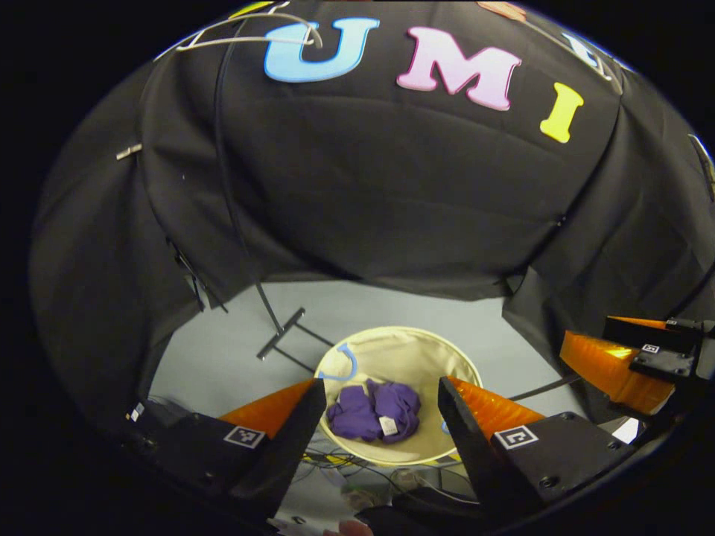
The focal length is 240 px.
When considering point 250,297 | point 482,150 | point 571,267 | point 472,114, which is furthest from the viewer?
point 250,297

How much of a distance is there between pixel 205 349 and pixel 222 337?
0.117 m

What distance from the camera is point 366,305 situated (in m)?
1.020

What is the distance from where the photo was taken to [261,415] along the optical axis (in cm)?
10.6

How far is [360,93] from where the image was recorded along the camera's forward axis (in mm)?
472

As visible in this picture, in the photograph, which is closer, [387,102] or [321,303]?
[387,102]

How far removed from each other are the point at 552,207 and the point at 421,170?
56.2 cm

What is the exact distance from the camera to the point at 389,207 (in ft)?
2.442

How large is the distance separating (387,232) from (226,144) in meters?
0.669

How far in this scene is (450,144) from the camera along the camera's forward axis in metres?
0.559

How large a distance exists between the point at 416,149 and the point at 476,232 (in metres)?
0.415

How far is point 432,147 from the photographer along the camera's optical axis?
57.4 cm

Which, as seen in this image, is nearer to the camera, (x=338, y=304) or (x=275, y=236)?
(x=275, y=236)

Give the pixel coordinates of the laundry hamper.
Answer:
(398,351)

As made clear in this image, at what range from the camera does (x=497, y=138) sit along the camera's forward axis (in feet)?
1.693

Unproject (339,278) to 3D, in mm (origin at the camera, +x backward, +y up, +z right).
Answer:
(-1034, -49, -80)

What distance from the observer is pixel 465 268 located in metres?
0.934

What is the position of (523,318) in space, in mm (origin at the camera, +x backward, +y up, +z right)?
(-952, -290, 819)
